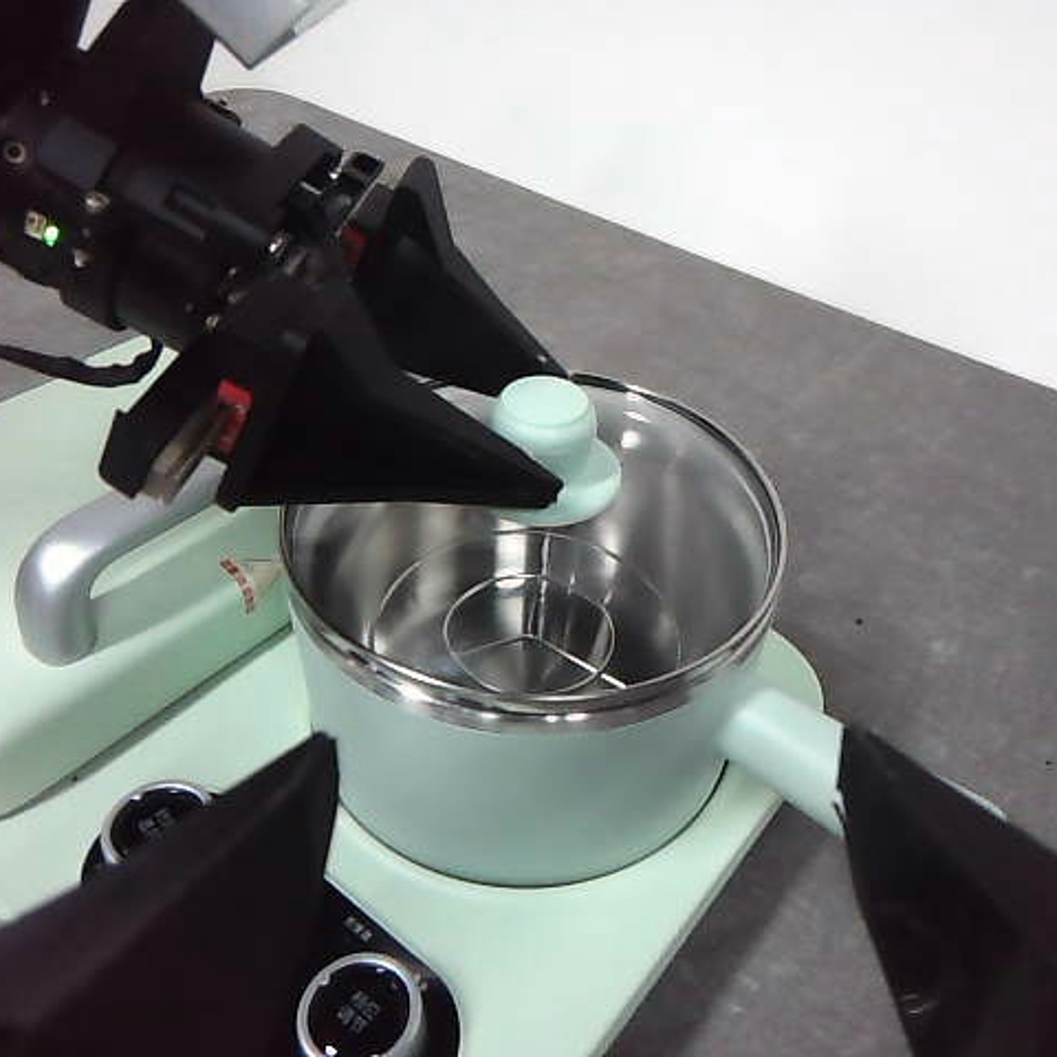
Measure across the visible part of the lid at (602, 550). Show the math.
Real span: about 15.1 cm
Edges: (285, 556), (782, 547)
Span in the image = sqrt((782 - 285)^2 + (556 - 547)^2) = 497 px
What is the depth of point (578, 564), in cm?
36.4
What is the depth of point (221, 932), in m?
0.090
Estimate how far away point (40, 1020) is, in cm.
6.7
